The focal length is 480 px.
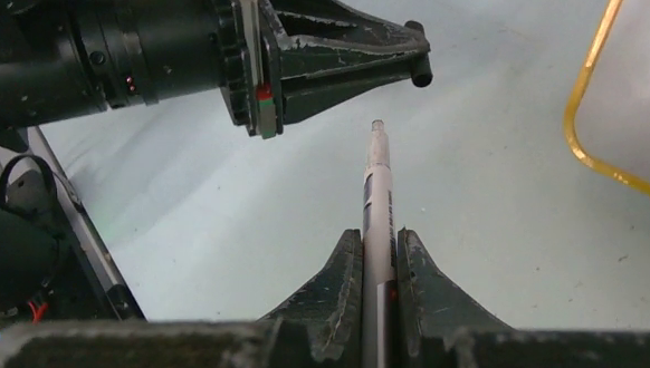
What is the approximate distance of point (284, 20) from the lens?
0.231m

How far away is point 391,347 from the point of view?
0.096 metres

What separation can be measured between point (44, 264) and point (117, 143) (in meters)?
0.118

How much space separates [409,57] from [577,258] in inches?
5.37

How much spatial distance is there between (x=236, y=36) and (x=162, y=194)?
19.9 centimetres

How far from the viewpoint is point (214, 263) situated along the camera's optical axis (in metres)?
0.326

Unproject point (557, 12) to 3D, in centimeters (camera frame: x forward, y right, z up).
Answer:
(31.3, 16.0, 11.8)

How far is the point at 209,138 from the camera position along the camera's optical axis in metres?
0.385

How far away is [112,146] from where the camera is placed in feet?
1.394

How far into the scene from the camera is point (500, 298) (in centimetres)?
24.2

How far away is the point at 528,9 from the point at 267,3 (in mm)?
201

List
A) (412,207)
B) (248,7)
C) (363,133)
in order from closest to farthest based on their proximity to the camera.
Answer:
(248,7), (412,207), (363,133)

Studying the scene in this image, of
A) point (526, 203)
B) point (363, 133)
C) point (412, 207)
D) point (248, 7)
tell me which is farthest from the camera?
point (363, 133)

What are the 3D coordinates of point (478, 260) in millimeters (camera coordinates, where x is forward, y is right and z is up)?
(257, 85, -42)

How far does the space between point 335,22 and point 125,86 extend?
0.335ft

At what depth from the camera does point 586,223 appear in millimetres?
242

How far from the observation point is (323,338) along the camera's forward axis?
71mm

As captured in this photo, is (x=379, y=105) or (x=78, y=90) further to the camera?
(x=379, y=105)

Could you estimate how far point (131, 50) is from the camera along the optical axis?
0.720 ft

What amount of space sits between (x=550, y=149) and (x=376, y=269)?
0.198 m

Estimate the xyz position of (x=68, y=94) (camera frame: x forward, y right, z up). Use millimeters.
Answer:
(223, -110, 39)

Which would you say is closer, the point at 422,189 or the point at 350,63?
the point at 350,63

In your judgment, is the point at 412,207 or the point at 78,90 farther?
the point at 412,207
